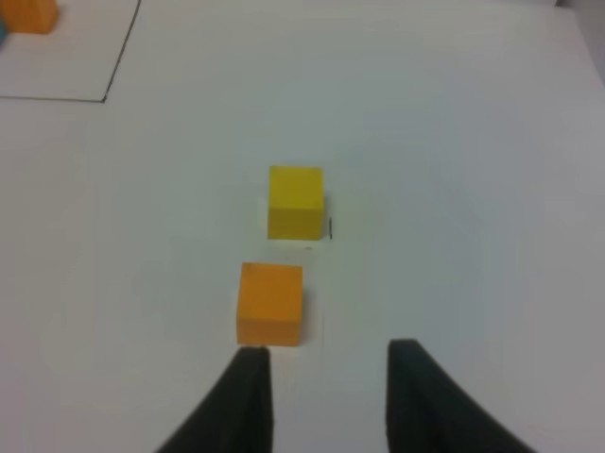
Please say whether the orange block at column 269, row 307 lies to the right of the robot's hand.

no

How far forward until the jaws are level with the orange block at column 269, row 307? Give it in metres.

0.215

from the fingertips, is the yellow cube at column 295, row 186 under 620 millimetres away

yes

